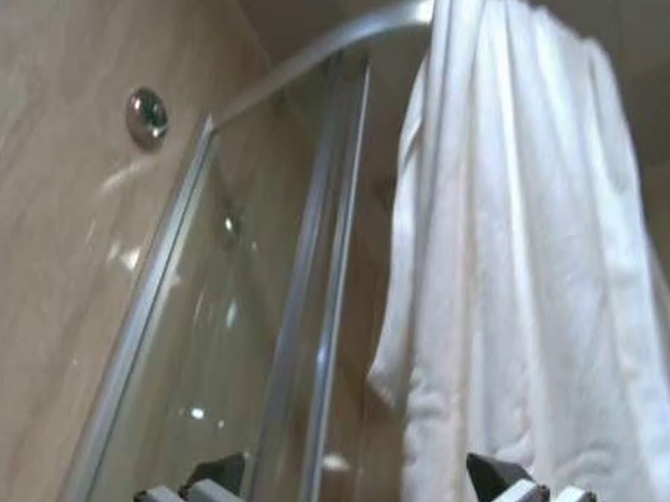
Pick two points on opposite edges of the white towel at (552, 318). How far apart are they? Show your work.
True size ≈ 35.5 cm
Edges: (378, 355), (652, 298)
Size in the image = √((652 - 378)² + (355 - 298)²) = 280 px
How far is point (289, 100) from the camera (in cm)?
101.5
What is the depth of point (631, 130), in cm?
136.0
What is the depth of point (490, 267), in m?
0.519
